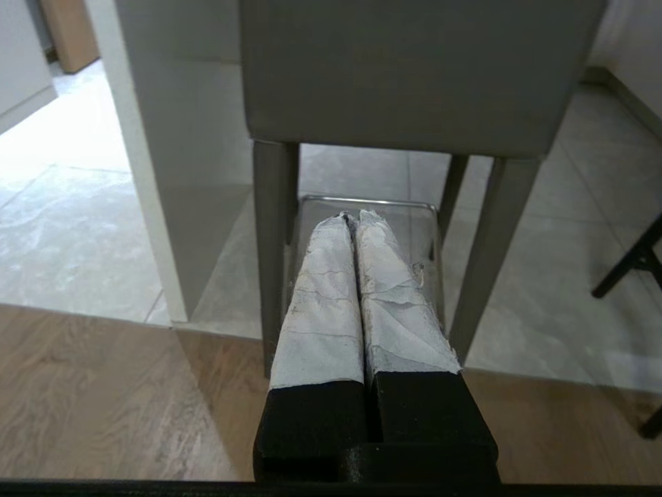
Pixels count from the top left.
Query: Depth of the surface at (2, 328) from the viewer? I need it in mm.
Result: 929 mm
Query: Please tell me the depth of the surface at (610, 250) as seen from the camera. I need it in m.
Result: 1.265 m
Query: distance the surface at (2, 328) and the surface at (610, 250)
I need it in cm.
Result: 152.6 cm
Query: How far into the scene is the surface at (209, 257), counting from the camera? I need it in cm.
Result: 107.5 cm
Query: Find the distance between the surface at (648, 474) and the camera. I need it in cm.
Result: 79.1 cm
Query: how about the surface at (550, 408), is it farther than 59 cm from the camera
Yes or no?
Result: yes
